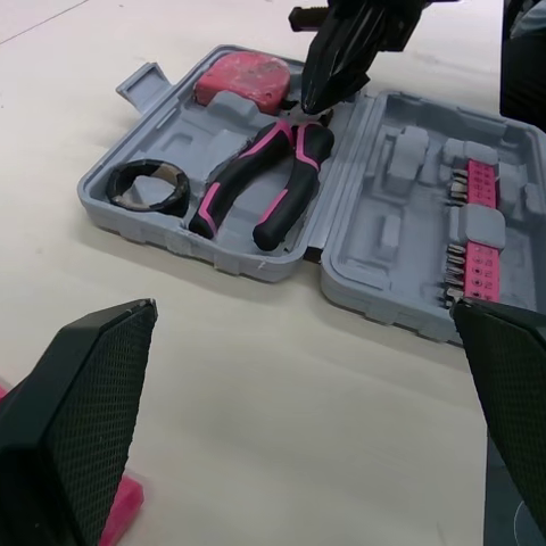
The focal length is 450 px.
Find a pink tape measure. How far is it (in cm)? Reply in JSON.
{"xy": [237, 76], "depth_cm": 31.8}
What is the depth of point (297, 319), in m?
0.21
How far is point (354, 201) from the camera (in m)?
0.25
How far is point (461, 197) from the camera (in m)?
0.26
